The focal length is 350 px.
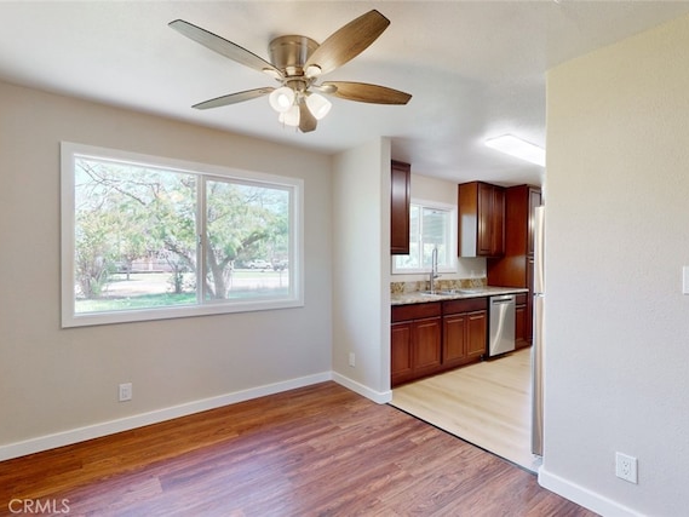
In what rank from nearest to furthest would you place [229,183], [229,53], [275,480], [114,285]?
[229,53]
[275,480]
[114,285]
[229,183]

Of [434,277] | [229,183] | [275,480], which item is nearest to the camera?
[275,480]

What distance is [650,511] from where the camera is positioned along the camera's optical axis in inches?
65.3

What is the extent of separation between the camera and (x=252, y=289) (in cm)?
337

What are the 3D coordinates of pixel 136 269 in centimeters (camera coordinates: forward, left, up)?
(277, 165, -9)

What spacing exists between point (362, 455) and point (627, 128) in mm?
2433

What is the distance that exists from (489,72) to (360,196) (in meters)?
1.61

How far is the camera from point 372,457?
7.65 feet

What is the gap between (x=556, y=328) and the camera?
1994 millimetres

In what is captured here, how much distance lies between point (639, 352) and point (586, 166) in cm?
98

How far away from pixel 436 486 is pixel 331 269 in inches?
88.0

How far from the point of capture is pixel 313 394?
3.38m

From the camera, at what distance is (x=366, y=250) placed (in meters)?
3.33

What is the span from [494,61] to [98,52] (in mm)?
2164

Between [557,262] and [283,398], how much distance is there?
2.54 meters

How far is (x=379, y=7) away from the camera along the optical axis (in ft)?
4.97

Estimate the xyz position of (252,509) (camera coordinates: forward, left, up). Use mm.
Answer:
(1855, 491, -1334)

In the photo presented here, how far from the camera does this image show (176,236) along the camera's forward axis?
2.94 m

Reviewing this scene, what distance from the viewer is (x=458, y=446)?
96.9 inches

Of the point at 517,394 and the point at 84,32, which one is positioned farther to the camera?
the point at 517,394

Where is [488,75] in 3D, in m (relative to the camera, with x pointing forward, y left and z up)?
(2.10, -0.87, 1.10)

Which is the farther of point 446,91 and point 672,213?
point 446,91
